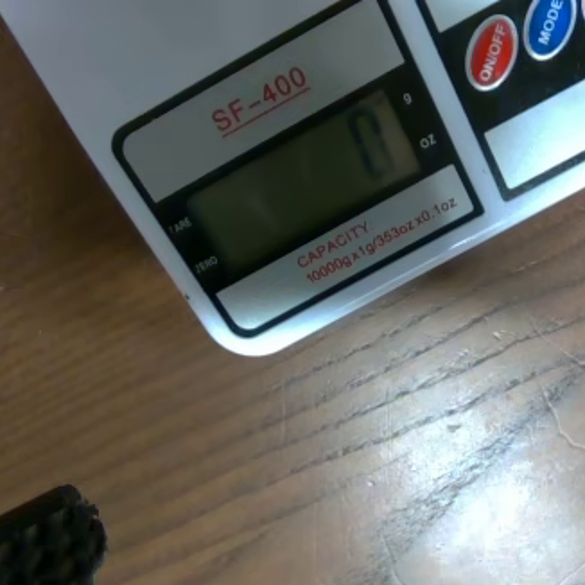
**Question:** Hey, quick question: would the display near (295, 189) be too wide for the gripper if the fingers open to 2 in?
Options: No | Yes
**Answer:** No

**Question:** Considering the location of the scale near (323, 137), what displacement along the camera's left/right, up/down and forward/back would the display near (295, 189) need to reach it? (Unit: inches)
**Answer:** right: 0.3 in, up: 0.4 in, back: 0.1 in

